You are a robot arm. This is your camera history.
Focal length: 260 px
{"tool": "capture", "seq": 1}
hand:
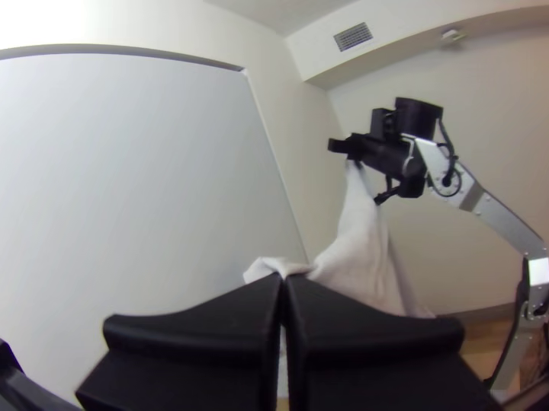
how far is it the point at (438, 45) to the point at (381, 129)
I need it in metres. 1.58 m.
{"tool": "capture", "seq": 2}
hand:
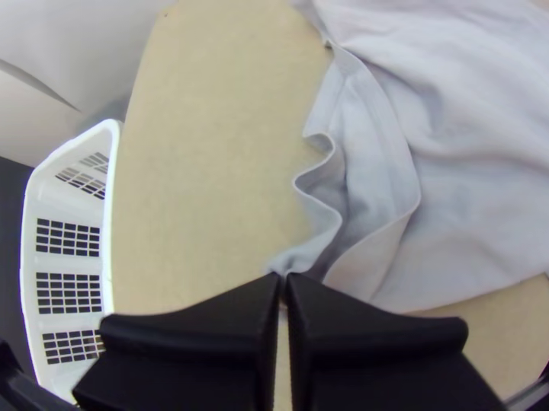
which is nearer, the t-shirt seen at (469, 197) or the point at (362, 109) The t-shirt seen at (469, 197).
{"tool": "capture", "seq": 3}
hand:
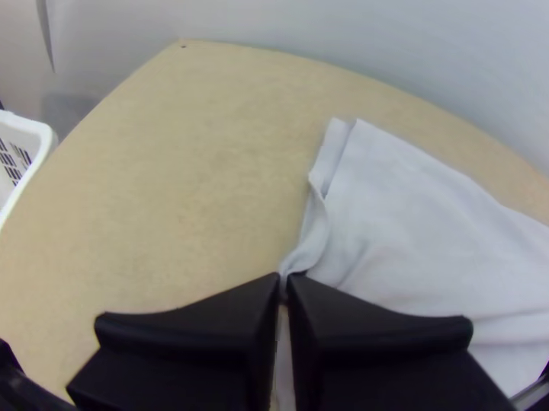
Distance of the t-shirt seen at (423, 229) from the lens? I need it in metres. 0.17 m.
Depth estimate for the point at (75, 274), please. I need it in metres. 0.13 m.
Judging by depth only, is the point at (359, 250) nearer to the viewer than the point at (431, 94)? Yep.
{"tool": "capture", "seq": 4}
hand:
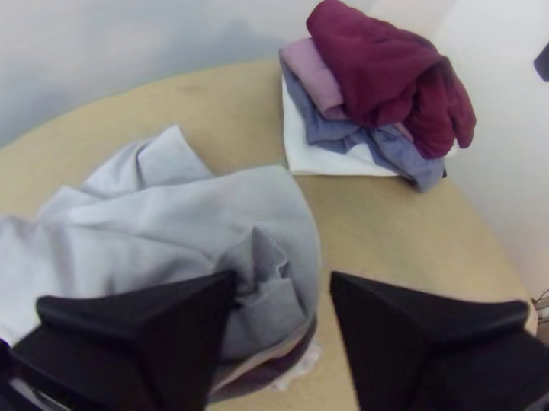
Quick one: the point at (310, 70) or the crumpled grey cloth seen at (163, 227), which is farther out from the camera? The point at (310, 70).
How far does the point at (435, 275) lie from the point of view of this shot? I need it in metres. 0.27 m.
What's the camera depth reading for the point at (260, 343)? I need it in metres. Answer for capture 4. 0.10 m.
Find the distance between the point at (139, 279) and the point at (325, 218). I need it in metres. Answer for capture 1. 1.01 m.
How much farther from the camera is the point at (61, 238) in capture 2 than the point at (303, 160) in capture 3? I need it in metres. 0.29 m.
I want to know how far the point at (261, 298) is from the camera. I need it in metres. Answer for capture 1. 0.07 m.
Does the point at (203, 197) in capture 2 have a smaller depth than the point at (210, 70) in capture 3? Yep.
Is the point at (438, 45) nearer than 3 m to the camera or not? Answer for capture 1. Yep.
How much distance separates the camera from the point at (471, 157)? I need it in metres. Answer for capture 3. 0.24 m.
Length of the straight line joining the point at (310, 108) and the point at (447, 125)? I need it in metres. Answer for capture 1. 0.94 m.
